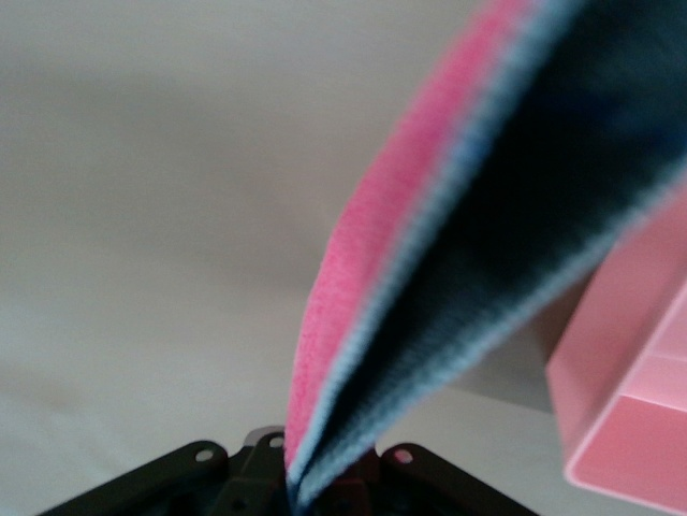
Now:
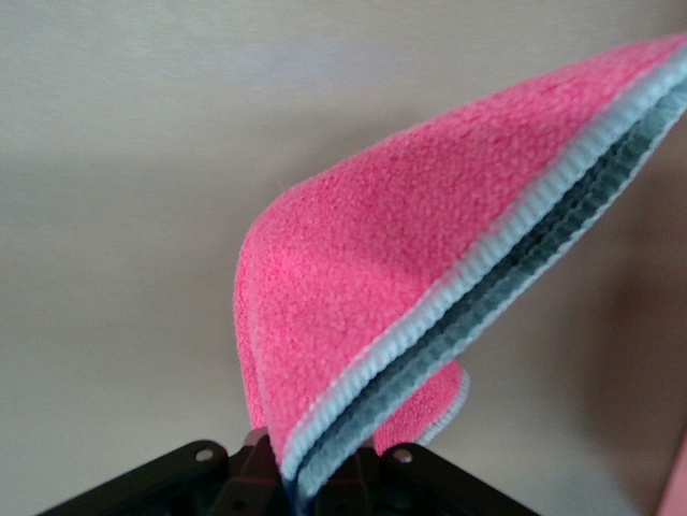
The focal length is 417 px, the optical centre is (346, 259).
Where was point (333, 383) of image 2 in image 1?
moved
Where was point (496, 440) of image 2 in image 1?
hidden
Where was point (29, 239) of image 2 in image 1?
[184, 72]
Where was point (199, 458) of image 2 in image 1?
on the gripper
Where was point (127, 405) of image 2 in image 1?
[219, 202]
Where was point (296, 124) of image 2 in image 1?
[370, 22]
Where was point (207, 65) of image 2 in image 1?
out of view
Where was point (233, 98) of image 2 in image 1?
out of view
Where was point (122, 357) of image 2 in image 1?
[224, 166]
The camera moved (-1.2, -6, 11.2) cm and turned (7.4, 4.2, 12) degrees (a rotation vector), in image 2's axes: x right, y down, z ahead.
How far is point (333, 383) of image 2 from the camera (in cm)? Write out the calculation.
Match in image 1: it moved, so can't triangulate
Depth ≈ 10.6 cm
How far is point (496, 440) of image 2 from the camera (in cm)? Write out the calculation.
Match in image 1: hidden, so can't triangulate
Depth ≈ 22.8 cm
